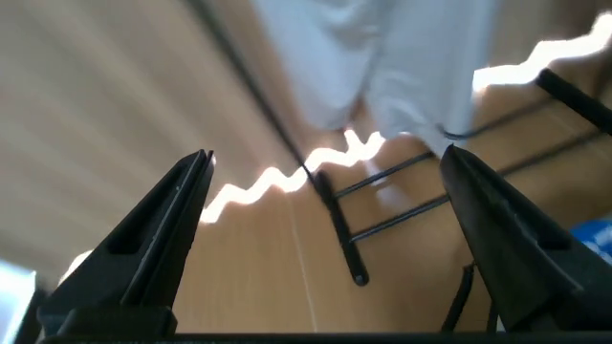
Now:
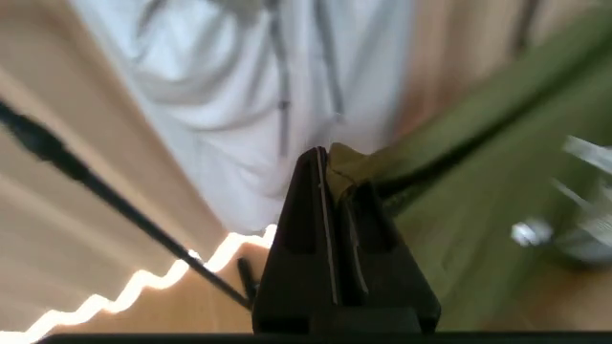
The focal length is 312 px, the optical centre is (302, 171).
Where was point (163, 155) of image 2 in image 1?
[246, 35]
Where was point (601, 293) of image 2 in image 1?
out of view
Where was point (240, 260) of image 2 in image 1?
[320, 175]
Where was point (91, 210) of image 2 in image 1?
[183, 98]
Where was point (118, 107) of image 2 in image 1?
out of view
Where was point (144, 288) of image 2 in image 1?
[229, 202]
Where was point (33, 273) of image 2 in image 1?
[140, 167]
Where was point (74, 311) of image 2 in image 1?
hidden
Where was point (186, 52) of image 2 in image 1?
out of view
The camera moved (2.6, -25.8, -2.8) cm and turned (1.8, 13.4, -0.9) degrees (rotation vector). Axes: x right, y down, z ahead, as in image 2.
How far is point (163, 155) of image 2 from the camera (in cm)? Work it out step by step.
Same point in image 1: (246, 35)
Lens distortion: small
With the camera's turn undone = (246, 35) rotated by (-1.8, -13.4, 0.9) degrees = (170, 36)
Shift in y = 36 - 155 = -119 px
Pixels from centre = 36 - 171 = -135 px
Depth = (focal length × move down - pixels from centre × move ahead) / shift = (312 × (-25.8) - (-135) × (-2.8)) / (-119) = (-8049.6 - 378) / (-119) = -8427.6 / (-119) = 70.8 cm
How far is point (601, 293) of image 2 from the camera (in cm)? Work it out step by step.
Same point in image 1: out of view, so can't triangulate
Depth by eye ≈ 82.5 cm
